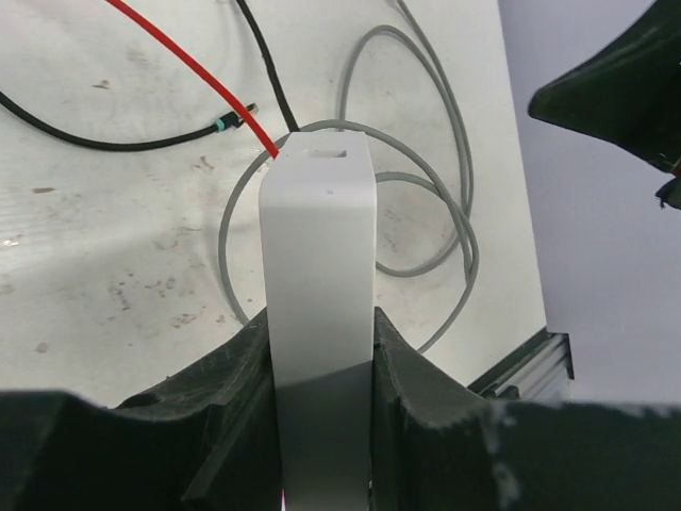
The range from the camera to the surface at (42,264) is 31.9 cm.
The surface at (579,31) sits 72.6 cm from the camera.
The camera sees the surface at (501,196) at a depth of 74.0 cm.
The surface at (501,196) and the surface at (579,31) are 28.7 cm apart.
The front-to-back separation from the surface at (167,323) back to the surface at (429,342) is 22.2 cm.
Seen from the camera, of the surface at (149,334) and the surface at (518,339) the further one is the surface at (518,339).
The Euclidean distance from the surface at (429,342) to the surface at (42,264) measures 44.1 cm.
